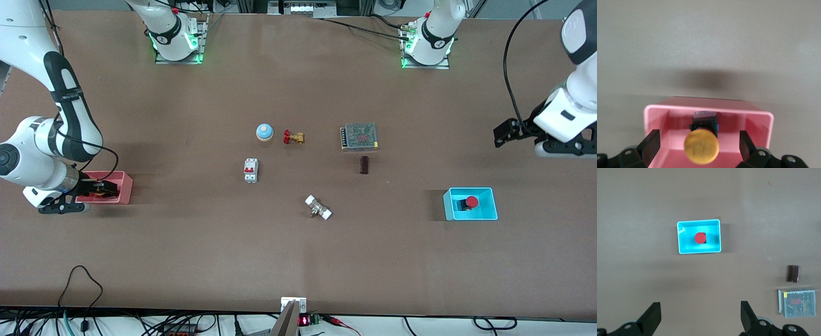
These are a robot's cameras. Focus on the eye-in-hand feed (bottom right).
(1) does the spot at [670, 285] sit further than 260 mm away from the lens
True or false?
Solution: True
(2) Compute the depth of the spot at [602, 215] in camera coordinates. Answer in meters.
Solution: Approx. 0.537 m
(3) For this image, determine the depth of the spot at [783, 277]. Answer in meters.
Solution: Approx. 0.520 m
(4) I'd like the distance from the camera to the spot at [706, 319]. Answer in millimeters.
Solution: Approx. 558 mm
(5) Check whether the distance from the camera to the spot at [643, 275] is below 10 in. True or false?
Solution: False
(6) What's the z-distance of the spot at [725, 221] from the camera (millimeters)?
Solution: Approx. 512 mm
